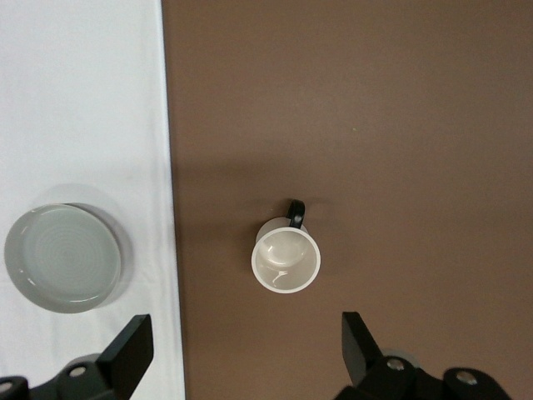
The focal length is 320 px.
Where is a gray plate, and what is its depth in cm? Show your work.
Position in the image: (64, 257)
Endpoints: (21, 216), (104, 299)
Size in pixels = √((104 − 21)² + (299 − 216)²) = 117 px
Physical size ≈ 18.7 cm
Distance = focal length × physical size / size in pixels = 320 × 18.7 / 117 = 51.1 cm
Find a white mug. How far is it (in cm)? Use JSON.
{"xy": [286, 259], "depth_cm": 53.2}
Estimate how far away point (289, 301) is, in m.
0.55
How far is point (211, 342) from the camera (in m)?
0.56
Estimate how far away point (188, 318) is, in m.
0.55
